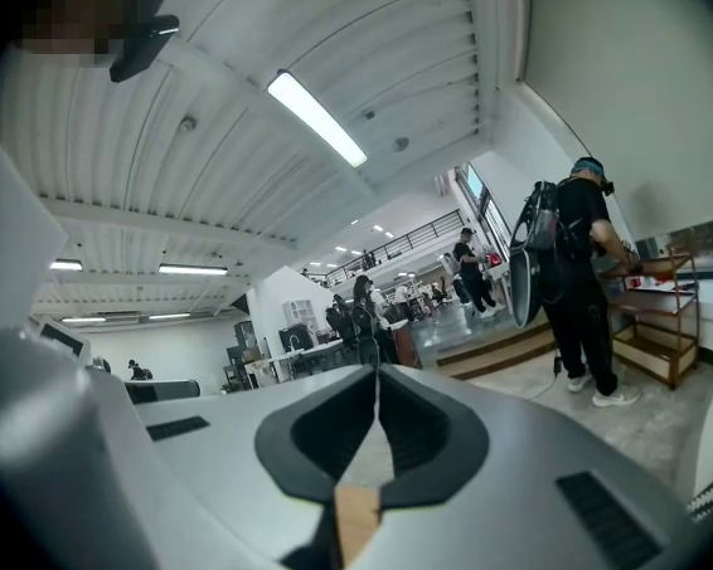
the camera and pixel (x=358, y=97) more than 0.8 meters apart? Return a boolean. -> true
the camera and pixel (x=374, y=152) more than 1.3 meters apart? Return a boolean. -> true
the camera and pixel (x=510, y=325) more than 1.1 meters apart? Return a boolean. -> true
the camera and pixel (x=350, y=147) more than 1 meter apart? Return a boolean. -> true
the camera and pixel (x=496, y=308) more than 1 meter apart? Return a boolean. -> true
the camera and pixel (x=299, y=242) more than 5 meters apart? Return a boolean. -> false
